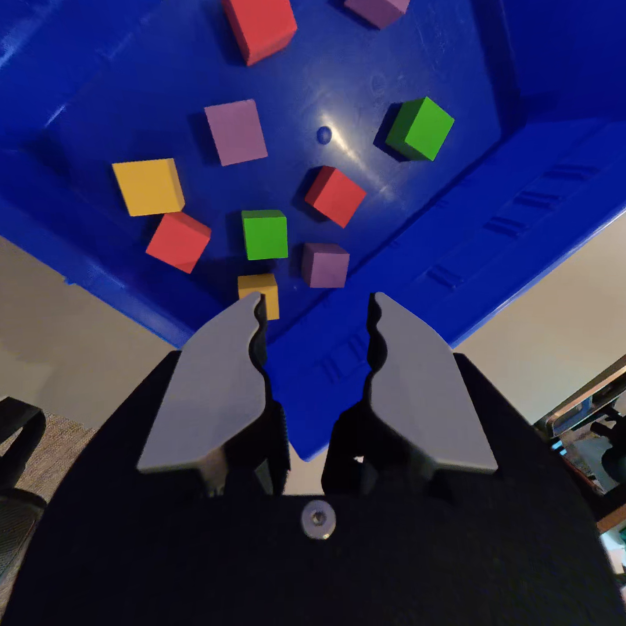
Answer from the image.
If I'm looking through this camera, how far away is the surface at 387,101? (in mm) approximately 186 mm
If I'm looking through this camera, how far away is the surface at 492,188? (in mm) approximately 201 mm
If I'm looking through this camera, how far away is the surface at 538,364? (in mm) approximately 369 mm
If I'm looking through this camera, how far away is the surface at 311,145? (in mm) approximately 187 mm
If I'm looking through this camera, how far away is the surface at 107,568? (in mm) approximately 44 mm
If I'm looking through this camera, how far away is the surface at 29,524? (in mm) approximately 288 mm
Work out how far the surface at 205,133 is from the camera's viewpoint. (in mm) approximately 170 mm
